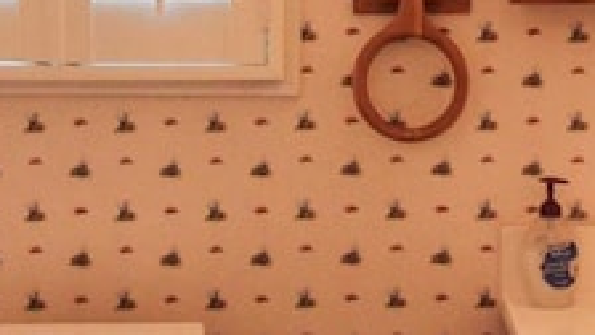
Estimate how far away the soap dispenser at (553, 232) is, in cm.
183.7
